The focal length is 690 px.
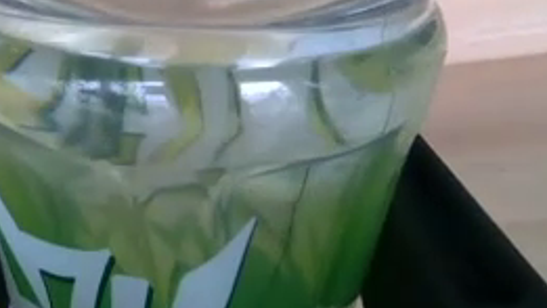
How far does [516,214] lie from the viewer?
423 mm

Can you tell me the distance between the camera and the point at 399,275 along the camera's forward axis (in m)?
0.096

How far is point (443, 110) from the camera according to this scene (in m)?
0.533

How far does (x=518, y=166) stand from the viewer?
462mm

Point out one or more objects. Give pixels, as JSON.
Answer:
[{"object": "green bottle", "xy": [193, 168]}]

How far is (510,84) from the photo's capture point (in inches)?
21.68
